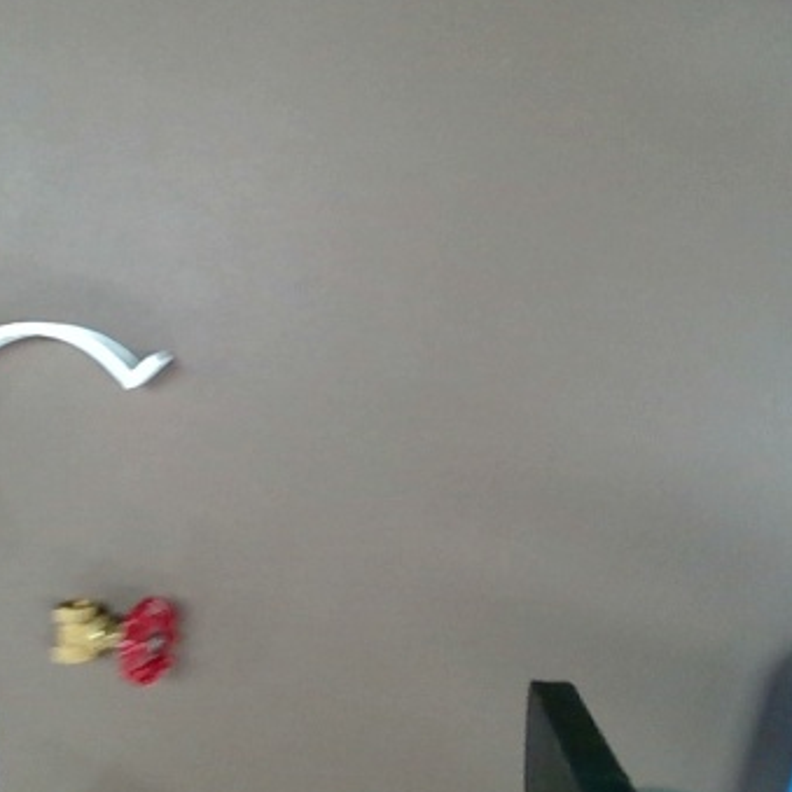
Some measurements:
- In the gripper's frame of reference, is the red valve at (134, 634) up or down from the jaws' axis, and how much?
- The up/down offset of the red valve at (134, 634) from the tool axis, in the end effector's frame, is 4.5 inches down.
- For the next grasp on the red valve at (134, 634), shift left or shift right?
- From the hand's current position, the red valve at (134, 634) is to the left.
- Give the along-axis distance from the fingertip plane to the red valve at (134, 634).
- The remaining forward travel before the fingers are even with the red valve at (134, 634) is 14.1 inches.
